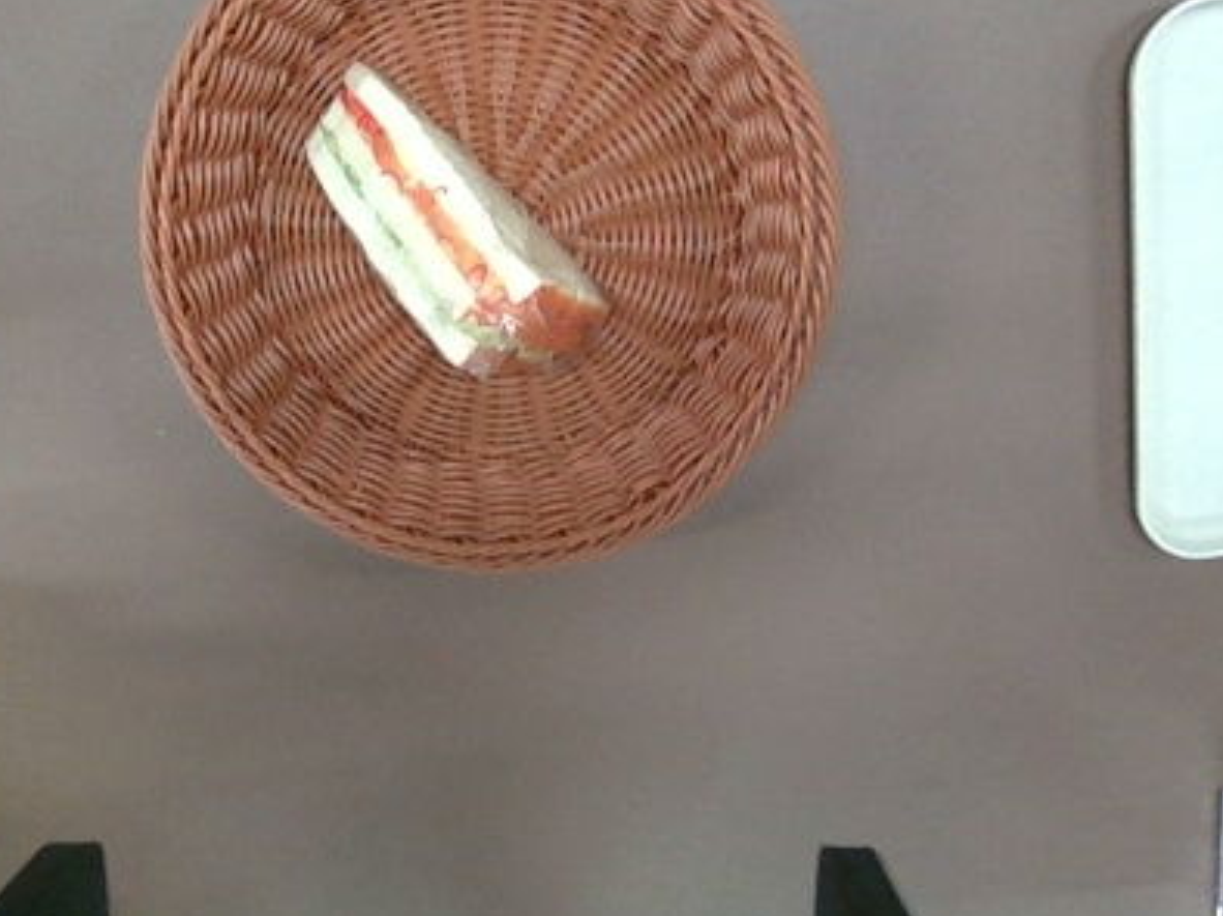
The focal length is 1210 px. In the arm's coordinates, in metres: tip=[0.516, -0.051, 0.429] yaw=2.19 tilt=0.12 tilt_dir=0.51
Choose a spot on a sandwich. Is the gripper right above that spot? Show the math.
Sandwich: at (501, 299)
Going straight down, the gripper lands at: (540, 339)
Offset right in the image: about -0.011 m
Offset up in the image: about 0.036 m
Image right, in the arm's axes = (cos(yaw), sin(yaw)) = (cos(2.19), sin(2.19)) = (-0.580, 0.814)
Image up, in the arm's axes = (-sin(yaw), cos(yaw)) = (-0.814, -0.580)
Move = offset right * image right + offset up * image up = -0.011 * (-0.580, 0.814) + 0.036 * (-0.814, -0.580) = (-0.023, -0.030) m
Target = tip + move = (0.516, -0.051) + (-0.023, -0.030) = (0.493, -0.081) m
Length of the move = sqrt((-0.023)^2 + (-0.030)^2) = 0.038 m
Lined up (within 0.02 m)? 0.038 >= 0.02, so no
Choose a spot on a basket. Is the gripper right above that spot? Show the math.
Basket: at (603, 60)
Going straight down, the gripper lands at: (540, 339)
Offset right in the image: about 0.029 m
Offset up in the image: about 0.124 m
Image right, in the arm's axes = (cos(yaw), sin(yaw)) = (cos(2.19), sin(2.19)) = (-0.580, 0.814)
Image up, in the arm's axes = (-sin(yaw), cos(yaw)) = (-0.814, -0.580)
Move = offset right * image right + offset up * image up = 0.029 * (-0.580, 0.814) + 0.124 * (-0.814, -0.580) = (-0.118, -0.048) m
Target = tip + move = (0.516, -0.051) + (-0.118, -0.048) = (0.398, -0.099) m
Length of the move = sqrt((-0.118)^2 + (-0.048)^2) = 0.127 m
Lined up (within 0.02 m)? 0.127 >= 0.02, so no
